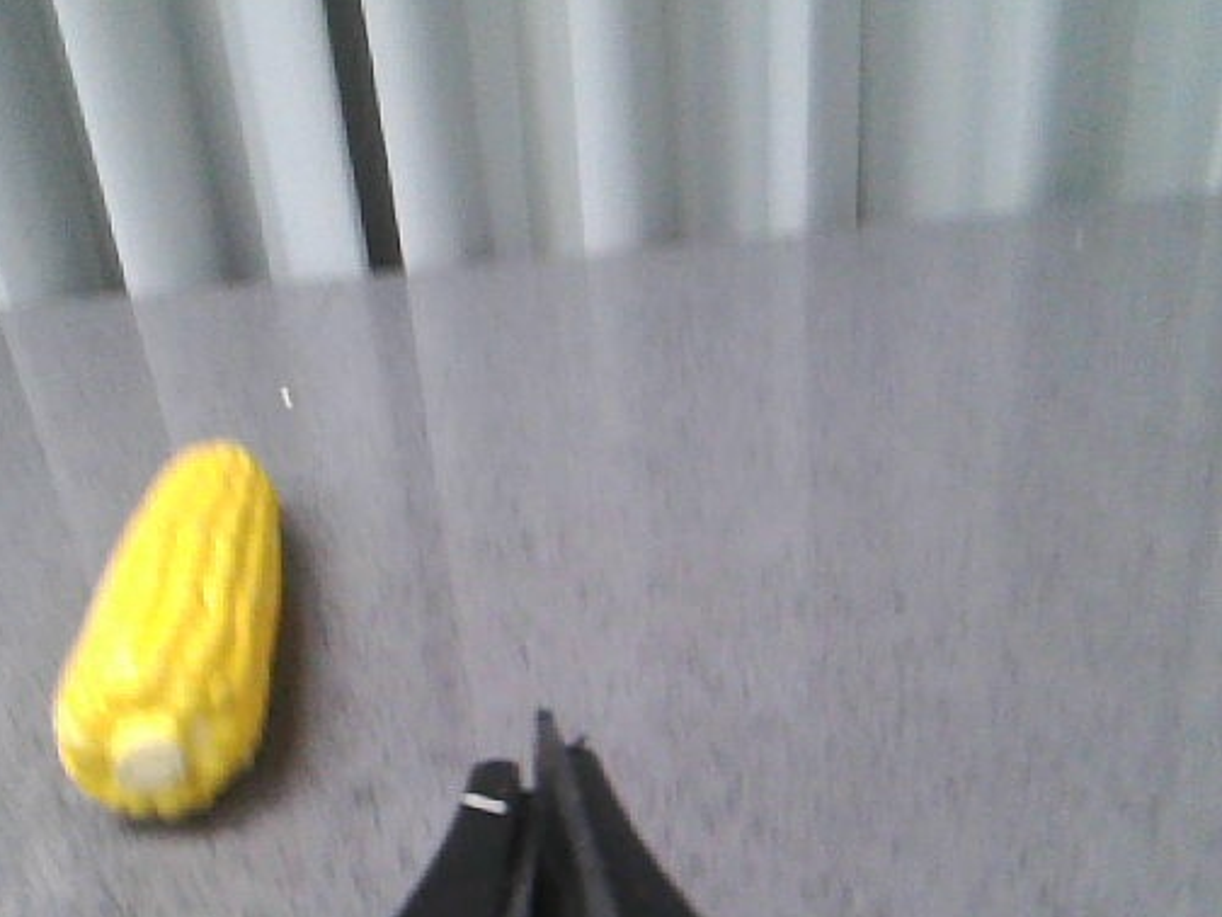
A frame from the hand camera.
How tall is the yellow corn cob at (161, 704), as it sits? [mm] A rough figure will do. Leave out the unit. 47
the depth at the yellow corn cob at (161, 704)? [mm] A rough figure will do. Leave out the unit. 283
